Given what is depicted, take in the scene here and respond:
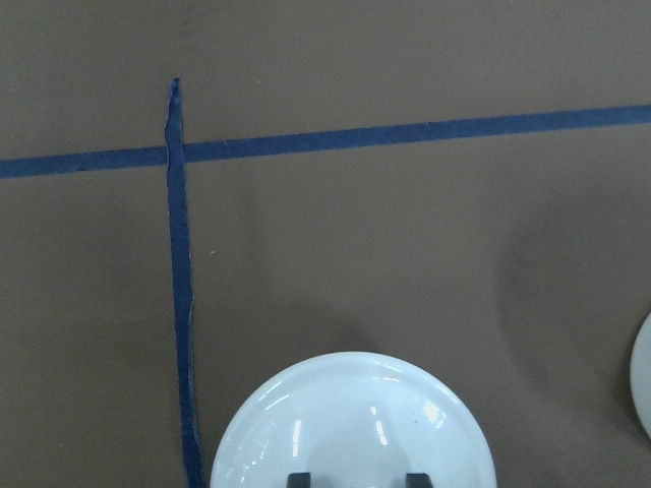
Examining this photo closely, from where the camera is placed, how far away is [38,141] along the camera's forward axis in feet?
0.773

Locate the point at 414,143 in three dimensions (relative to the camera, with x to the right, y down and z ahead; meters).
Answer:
(0.045, -0.051, 0.237)

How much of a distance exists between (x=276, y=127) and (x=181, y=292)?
0.094m

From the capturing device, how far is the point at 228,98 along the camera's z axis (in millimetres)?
239

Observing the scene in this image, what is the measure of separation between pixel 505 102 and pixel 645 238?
0.319 ft

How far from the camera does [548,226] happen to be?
9.20 inches

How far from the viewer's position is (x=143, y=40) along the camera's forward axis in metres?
0.242

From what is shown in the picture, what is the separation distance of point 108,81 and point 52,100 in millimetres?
30

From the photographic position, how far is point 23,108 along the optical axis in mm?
237

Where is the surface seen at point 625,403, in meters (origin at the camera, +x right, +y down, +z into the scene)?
(0.144, 0.076, 0.226)

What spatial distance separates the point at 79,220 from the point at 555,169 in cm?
23.7

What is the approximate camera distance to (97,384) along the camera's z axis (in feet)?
0.736

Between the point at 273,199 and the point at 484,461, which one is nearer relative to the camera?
the point at 484,461

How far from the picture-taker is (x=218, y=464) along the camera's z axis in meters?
0.202

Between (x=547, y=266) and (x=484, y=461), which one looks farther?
(x=547, y=266)

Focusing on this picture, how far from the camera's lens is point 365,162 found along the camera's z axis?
0.774 feet

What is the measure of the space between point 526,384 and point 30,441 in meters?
0.238

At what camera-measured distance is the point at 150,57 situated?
0.789 feet

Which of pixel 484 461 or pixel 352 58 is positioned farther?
pixel 352 58

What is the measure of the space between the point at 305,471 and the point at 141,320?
0.103 m

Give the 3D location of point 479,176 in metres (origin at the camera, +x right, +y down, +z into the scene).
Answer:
(0.077, -0.035, 0.236)
